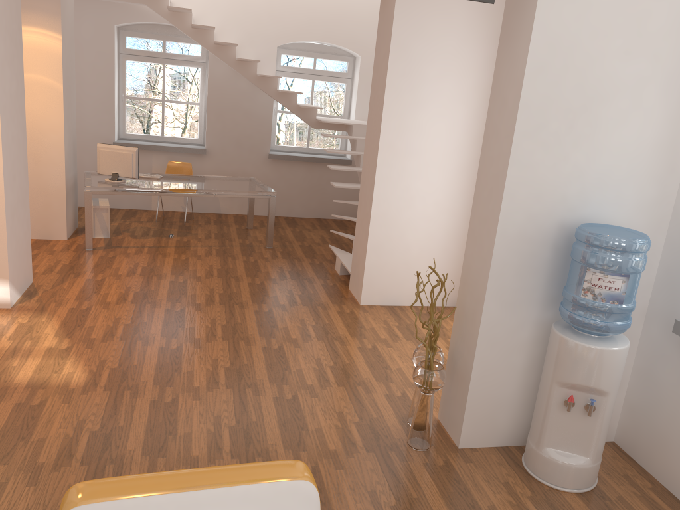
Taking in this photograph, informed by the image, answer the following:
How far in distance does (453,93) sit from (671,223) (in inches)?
102

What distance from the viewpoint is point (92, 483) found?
6.76 ft

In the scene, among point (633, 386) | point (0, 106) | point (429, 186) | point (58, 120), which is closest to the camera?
point (633, 386)

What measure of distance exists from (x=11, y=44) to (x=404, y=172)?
3.53 m

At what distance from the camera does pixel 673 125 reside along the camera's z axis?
335 centimetres

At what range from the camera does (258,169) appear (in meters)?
9.28

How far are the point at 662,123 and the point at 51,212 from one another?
6.39 meters

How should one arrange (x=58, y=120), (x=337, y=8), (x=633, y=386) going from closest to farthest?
(x=633, y=386), (x=58, y=120), (x=337, y=8)

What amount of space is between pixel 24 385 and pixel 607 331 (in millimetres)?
3599

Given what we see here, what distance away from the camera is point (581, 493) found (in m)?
3.35

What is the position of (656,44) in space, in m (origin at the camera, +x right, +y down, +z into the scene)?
(1.71, -1.14, 3.18)

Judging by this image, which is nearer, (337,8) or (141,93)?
(337,8)

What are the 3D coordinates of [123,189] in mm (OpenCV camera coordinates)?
(-2481, -751, 6758)

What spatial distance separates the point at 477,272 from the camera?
3498mm

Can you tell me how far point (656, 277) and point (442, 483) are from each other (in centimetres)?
181

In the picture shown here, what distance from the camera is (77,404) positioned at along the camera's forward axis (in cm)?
372

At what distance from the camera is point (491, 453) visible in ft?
12.0

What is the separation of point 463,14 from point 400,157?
1.39m

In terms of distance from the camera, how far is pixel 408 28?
528cm

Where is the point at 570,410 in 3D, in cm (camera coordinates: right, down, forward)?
(127, 86, 325)

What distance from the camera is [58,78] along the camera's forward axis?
6.59 m

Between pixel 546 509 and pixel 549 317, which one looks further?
pixel 549 317
